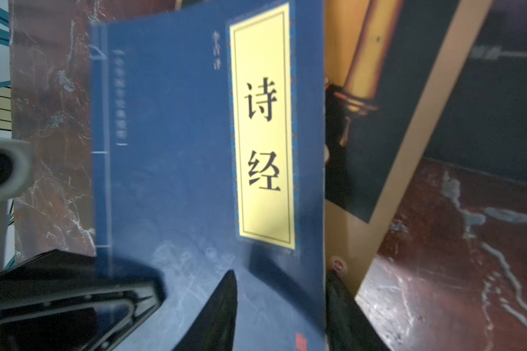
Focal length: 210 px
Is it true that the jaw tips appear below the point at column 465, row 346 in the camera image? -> Nope.
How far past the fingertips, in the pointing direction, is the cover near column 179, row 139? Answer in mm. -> 49 mm from the fingertips.
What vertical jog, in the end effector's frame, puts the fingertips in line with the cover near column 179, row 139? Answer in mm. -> The gripper should go 45 mm up.
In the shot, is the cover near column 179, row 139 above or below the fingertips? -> The cover near column 179, row 139 appears above the fingertips in the shot.
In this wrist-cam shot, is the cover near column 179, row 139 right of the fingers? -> nope
